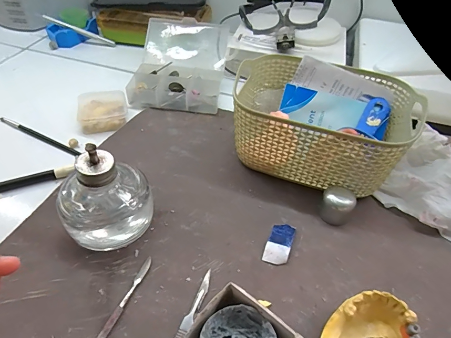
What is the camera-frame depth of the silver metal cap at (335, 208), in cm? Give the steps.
Edge pixels: (337, 186), (337, 225)
Physical span across the view ≈ 3.7 cm
Span in the image = 225 - 186 = 39 px
Focal length ≈ 320 px
Distance from the camera = focal length · physical span / span in the image = 320 · 3.7 / 39 = 30.4 cm
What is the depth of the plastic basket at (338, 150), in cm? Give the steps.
Edge pixels: (233, 87), (422, 130)
Physical span across the view ≈ 20.2 cm
Span in the image = √((422 - 233)² + (130 - 87)²) = 194 px
Distance from the camera = focal length · physical span / span in the image = 320 · 20.2 / 194 = 33.3 cm
